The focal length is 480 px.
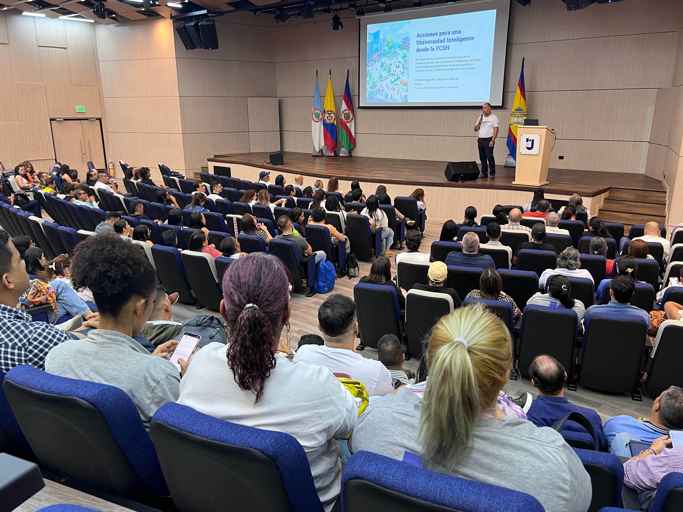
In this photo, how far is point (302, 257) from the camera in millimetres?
5643

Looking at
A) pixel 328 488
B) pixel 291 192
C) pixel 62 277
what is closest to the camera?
pixel 328 488

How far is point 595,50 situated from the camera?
1071cm

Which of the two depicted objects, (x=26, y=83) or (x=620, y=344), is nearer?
(x=620, y=344)

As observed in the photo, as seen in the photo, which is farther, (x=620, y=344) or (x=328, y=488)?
(x=620, y=344)

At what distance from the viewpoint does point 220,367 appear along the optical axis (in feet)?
4.97

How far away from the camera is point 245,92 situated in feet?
51.9

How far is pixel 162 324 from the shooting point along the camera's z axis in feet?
8.73

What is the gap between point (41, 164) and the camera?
50.0ft

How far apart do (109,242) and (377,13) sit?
1353cm

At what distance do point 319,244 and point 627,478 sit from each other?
4665 mm

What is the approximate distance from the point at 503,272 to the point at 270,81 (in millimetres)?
14154

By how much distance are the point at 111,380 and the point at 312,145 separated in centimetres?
1503

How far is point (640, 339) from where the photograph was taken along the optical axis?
338 centimetres

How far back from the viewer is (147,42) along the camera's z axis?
1451 cm

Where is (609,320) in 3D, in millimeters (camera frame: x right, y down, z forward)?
(1898, 453, 3388)

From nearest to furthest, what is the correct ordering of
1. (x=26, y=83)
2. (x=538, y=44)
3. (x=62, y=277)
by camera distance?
(x=62, y=277) < (x=538, y=44) < (x=26, y=83)

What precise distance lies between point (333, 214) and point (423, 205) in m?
2.29

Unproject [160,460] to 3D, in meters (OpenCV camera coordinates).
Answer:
(-0.54, 0.61, 1.44)

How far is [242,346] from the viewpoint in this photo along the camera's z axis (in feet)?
4.69

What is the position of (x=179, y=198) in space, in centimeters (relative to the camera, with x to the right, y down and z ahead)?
(-300, -107, 893)

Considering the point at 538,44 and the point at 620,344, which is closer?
the point at 620,344

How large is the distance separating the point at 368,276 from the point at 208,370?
10.0 feet
